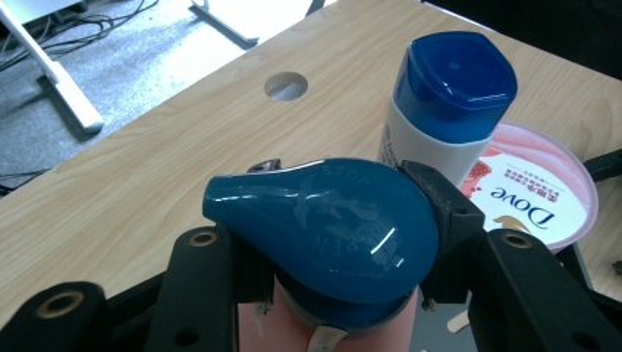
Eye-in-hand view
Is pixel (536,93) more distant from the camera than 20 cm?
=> Yep.
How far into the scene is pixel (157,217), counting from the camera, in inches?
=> 10.8 in.
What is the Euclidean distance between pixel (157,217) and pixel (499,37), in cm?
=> 44.3 cm.
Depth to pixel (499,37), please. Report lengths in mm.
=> 397 mm.
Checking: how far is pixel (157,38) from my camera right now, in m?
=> 1.501 m.
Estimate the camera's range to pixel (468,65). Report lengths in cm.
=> 11.1 cm.
